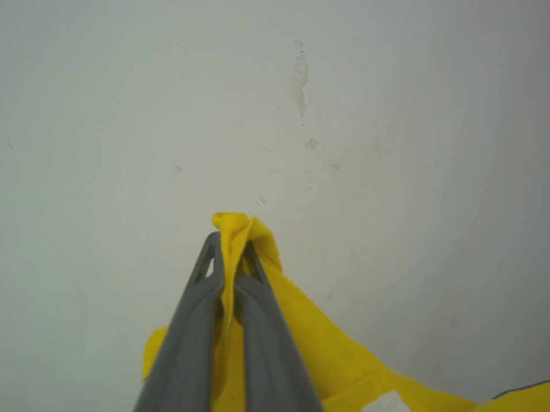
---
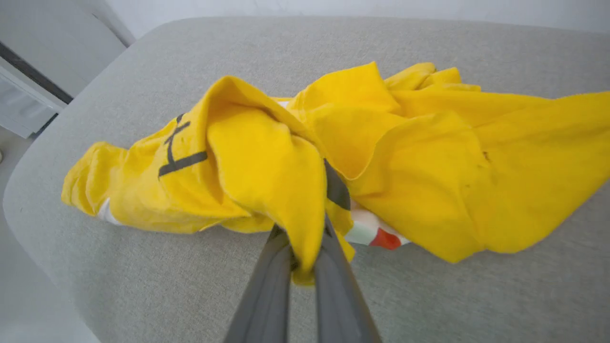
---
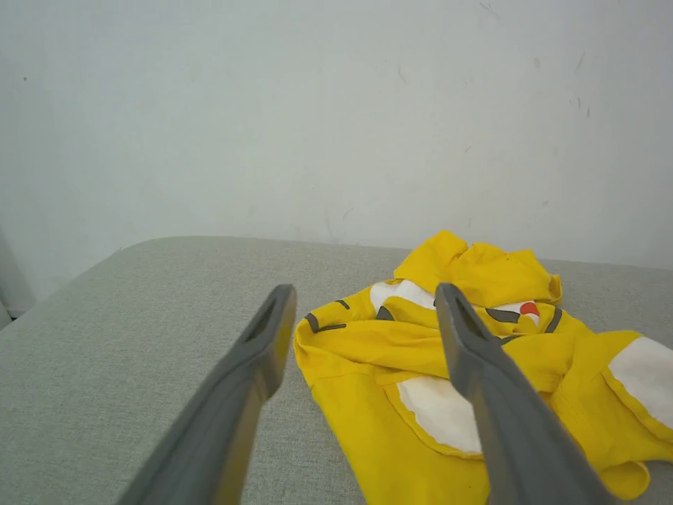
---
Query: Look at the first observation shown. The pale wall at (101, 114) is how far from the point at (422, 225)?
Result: That's roughly 48 centimetres.
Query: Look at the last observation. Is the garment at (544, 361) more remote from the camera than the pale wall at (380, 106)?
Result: nope
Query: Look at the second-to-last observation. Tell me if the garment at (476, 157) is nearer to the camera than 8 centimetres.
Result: nope
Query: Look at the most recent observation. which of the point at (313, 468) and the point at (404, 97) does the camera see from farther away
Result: The point at (404, 97), by depth.
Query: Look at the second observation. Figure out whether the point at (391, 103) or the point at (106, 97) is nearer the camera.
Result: The point at (391, 103) is nearer the lens.
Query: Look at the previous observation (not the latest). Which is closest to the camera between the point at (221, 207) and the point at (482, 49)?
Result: The point at (221, 207) is nearer the lens.
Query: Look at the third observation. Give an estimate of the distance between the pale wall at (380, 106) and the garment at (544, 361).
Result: I get 45 centimetres.
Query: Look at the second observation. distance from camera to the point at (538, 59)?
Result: Looks like 20 centimetres.
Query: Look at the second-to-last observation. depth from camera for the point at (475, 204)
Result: Its depth is about 13 centimetres.
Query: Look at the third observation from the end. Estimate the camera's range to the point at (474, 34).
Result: Looks like 44 centimetres.
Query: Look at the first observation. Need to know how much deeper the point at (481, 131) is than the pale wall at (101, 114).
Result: Just about 13 centimetres.
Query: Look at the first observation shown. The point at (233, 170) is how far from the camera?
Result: About 38 centimetres from the camera.
